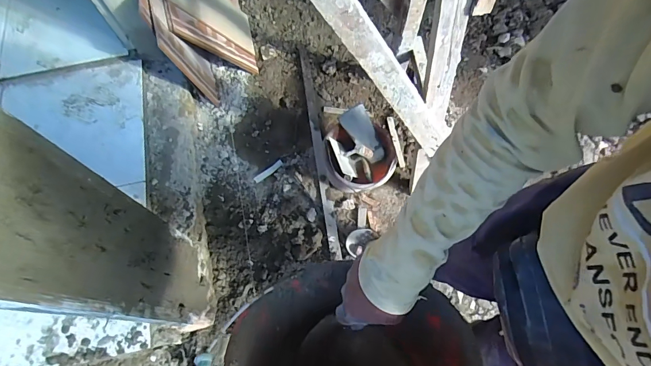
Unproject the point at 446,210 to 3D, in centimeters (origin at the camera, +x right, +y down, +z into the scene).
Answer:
(12.0, 2.7, 37.2)

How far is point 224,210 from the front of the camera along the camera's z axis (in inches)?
52.06

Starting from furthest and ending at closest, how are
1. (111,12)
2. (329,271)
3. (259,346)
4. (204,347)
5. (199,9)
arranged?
(199,9) → (111,12) → (204,347) → (329,271) → (259,346)

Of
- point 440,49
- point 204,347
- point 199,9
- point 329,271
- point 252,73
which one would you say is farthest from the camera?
point 252,73

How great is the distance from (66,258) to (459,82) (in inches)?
56.44

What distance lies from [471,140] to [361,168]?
2.997ft

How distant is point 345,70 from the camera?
156.0 centimetres

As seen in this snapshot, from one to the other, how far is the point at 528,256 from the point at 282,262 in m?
0.861

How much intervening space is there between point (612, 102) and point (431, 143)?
0.766 m

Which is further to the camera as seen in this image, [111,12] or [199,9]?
[199,9]

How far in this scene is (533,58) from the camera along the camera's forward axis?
284mm

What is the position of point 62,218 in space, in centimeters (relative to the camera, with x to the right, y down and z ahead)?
(-39.0, 5.2, 55.8)

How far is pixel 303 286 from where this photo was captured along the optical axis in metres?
0.544

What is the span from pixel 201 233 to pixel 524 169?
42.71 inches

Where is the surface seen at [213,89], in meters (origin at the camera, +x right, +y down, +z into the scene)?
(-0.448, -0.374, 1.497)

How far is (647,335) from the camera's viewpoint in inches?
10.01

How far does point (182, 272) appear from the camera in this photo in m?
0.986

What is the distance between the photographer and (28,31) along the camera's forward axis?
1.453 metres

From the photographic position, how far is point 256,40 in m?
1.609

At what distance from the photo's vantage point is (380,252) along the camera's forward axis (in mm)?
422

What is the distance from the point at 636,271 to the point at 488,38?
5.048ft

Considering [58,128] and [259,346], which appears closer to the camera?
[259,346]

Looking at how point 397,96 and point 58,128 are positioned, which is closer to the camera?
point 397,96
